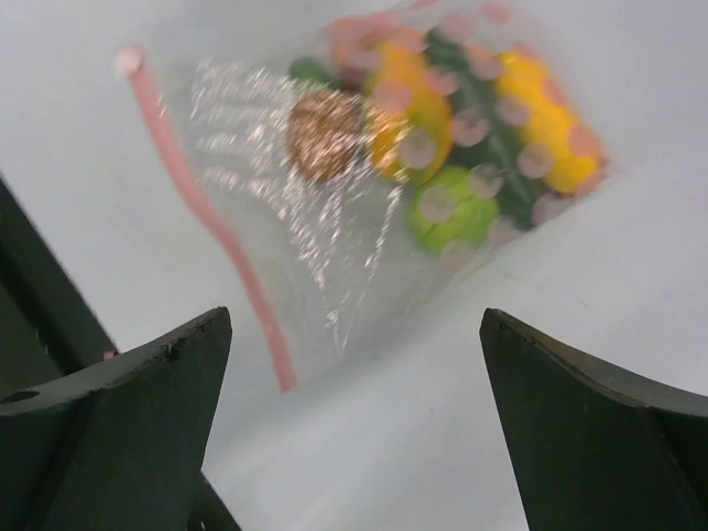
pixel <260, 502> z-depth	33.7 cm.
deeper of pixel <134, 450> and pixel <352, 266>	Pixel <352, 266>.
distance camera to pixel <168, 156>	35.8 cm.
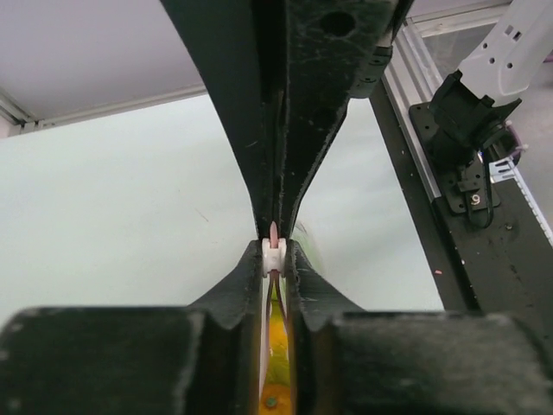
pixel <445, 280> z-depth	43.6 cm.
deeper of pixel <200, 116> and pixel <238, 149>	Pixel <200, 116>.
distance camera to pixel <276, 105>	10.7 cm.
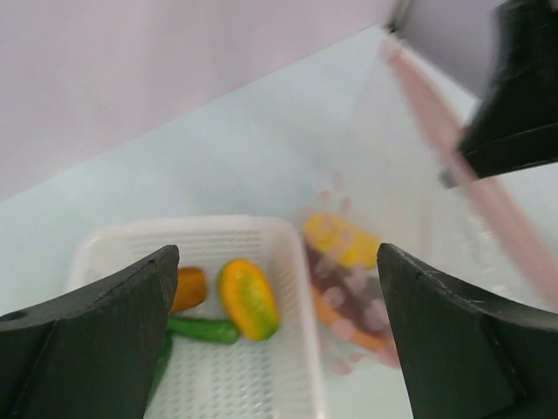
pixel <399, 378> z-depth	43.3 cm.
deeper of pixel <195, 165> and pixel <520, 383>	Pixel <195, 165>.
distance camera to pixel <324, 93>	67.9 cm.
